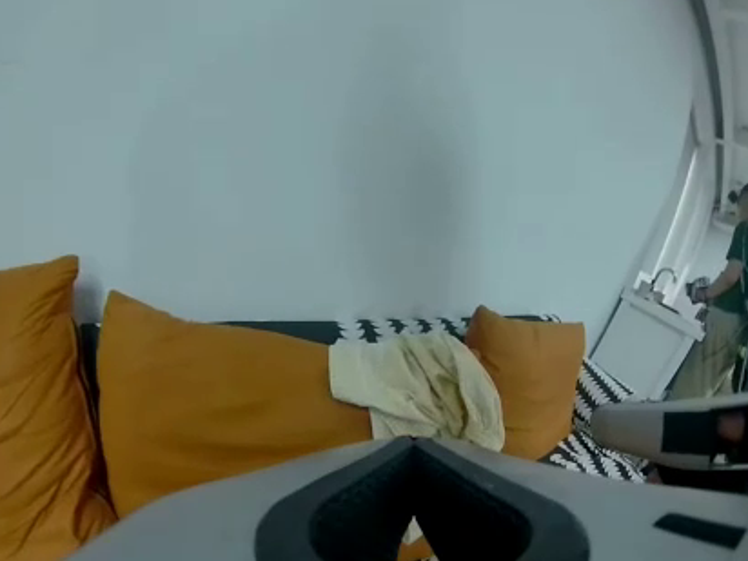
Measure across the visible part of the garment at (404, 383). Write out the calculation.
Physical size: about 19.7 cm
Endpoints: (330, 376), (498, 393)
Size in the image = sqrt((498 - 330)^2 + (393 - 376)^2) = 169 px
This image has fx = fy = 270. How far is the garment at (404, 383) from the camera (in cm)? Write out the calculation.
Depth = focal length * physical size / size in the image = 270 * 19.7 / 169 = 31.5 cm
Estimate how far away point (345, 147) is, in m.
0.356
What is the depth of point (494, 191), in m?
0.529
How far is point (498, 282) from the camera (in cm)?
67.5
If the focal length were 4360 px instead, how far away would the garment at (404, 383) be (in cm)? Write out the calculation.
Depth = focal length * physical size / size in the image = 4360 * 19.7 / 169 = 508.2 cm
